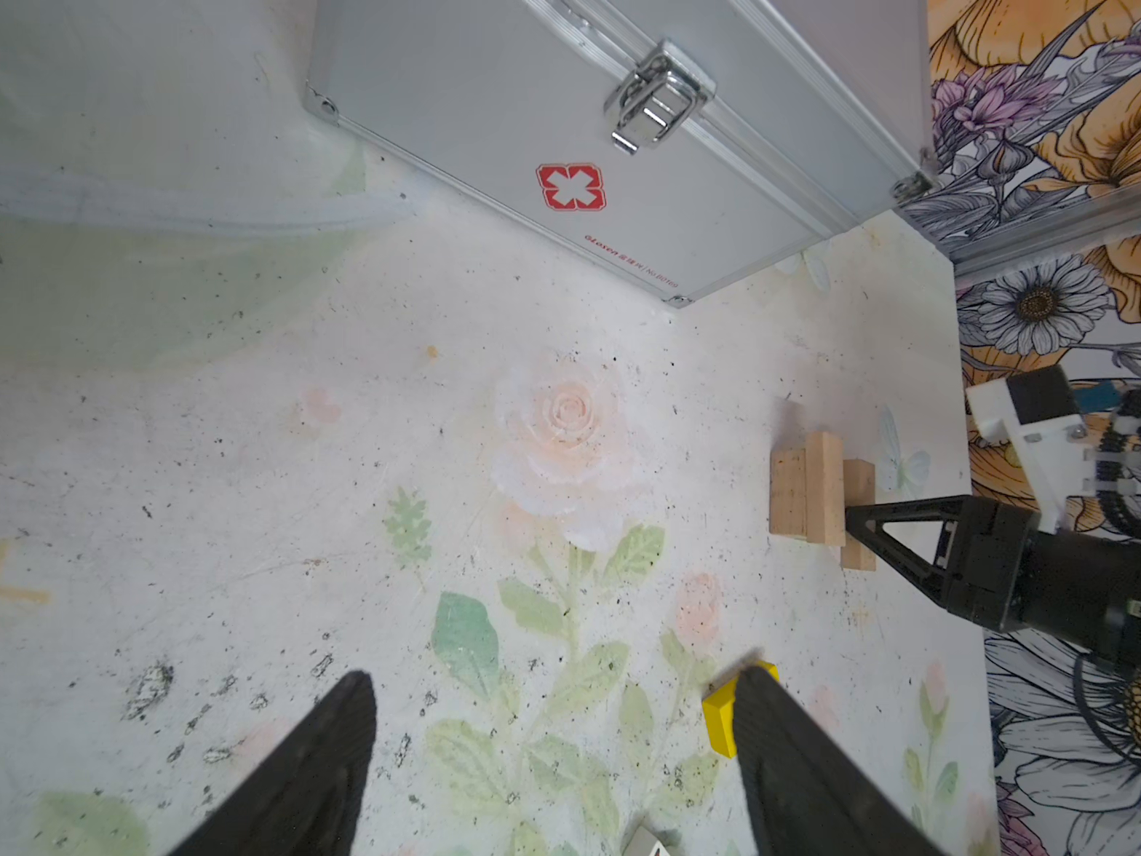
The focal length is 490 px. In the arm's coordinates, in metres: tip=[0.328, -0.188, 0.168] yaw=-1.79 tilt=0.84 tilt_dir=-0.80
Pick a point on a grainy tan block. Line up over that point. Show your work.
Grainy tan block: pixel (786, 462)
Spot straight below the gripper: (375, 605)
Gap right in the picture ≈ 0.292 m
Gap up in the picture ≈ 0.077 m
Picture right, in the arm's axes = (cos(yaw), sin(yaw)) = (cos(-1.79), sin(-1.79)) = (-0.217, -0.976)
Picture up, in the arm's axes = (-sin(yaw), cos(yaw)) = (0.976, -0.217)
Move = gap right × picture right + gap up × picture up = 0.292 × (-0.217, -0.976) + 0.077 × (0.976, -0.217) = (0.012, -0.302) m
New position = tip + move = (0.328, -0.188) + (0.012, -0.302) = (0.340, -0.490) m
Distance to move = √(0.012² + (-0.302)²) = 0.302 m
Lined up before moving (within 0.02 m)? 0.302 ≥ 0.02, so no
